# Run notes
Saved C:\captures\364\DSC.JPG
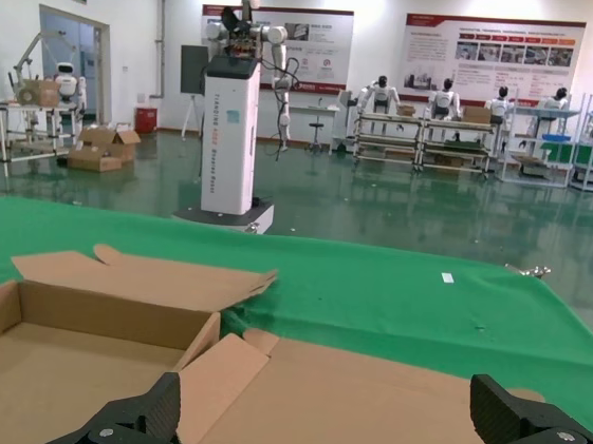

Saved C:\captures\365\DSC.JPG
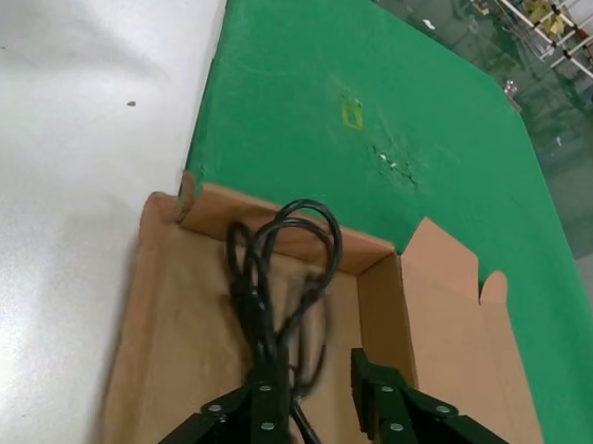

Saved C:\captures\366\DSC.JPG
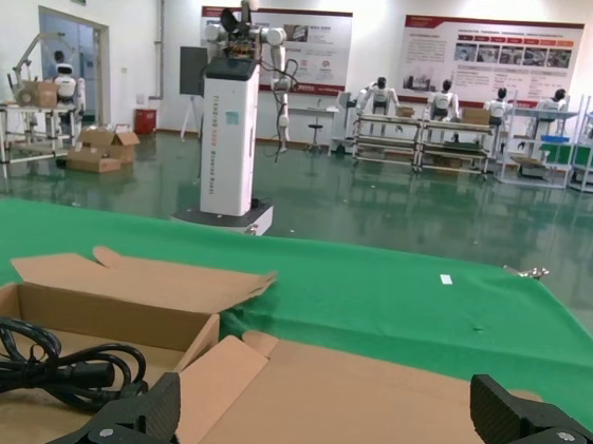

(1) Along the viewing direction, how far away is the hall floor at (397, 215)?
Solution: Roughly 3.91 metres.
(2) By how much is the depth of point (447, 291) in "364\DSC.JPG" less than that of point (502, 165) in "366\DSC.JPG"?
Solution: 5.02 metres.
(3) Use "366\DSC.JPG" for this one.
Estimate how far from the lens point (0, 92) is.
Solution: Roughly 4.79 metres.
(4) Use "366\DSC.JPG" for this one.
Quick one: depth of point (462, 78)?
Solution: Roughly 6.12 metres.
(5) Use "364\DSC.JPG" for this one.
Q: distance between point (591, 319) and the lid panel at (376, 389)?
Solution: Roughly 2.42 metres.
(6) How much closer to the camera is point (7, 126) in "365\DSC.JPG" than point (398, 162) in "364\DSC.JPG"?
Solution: 5.94 metres.
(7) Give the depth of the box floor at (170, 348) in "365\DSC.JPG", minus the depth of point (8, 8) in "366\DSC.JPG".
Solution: -4.44 metres.
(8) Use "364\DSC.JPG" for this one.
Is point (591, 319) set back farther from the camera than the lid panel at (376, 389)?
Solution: Yes.
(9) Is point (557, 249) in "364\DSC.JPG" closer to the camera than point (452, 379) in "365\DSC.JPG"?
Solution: No.
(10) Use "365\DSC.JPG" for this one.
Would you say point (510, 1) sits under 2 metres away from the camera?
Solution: No.
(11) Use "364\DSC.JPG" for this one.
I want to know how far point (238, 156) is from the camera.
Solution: Roughly 2.54 metres.
